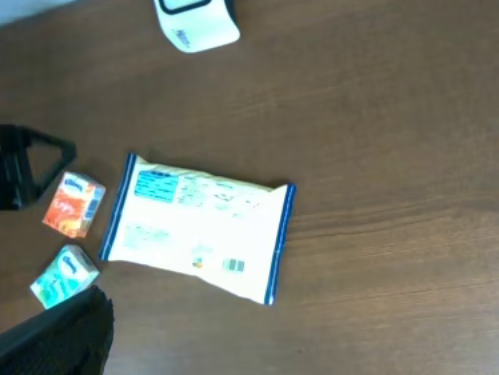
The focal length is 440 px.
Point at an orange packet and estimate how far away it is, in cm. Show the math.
Location: (75, 202)
Opposite edges: (62, 232), (86, 177)
Span in the image = √((86 - 62)² + (232 - 177)²) = 60 px
Actual span ≈ 7.8 cm
Distance = focal length × actual span / span in the image = 440 × 7.8 / 60 = 57.2 cm
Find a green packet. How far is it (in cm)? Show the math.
Location: (70, 275)
Opposite edges: (36, 297), (87, 258)
Span in the image = √((87 - 36)² + (297 - 258)²) = 64 px
Actual span ≈ 8.0 cm
Distance = focal length × actual span / span in the image = 440 × 8.0 / 64 = 55.0 cm
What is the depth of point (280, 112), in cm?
54.4
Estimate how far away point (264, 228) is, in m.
0.492
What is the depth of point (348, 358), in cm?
47.5
